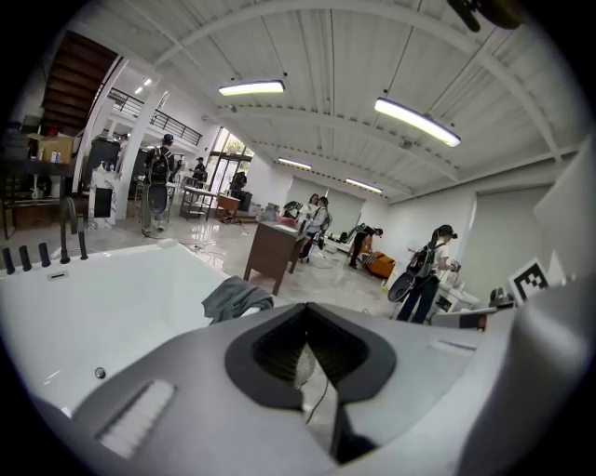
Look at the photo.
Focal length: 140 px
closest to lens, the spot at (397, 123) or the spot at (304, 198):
The spot at (397, 123)
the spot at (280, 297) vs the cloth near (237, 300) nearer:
The cloth near (237, 300)
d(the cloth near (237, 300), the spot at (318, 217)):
2.55 meters
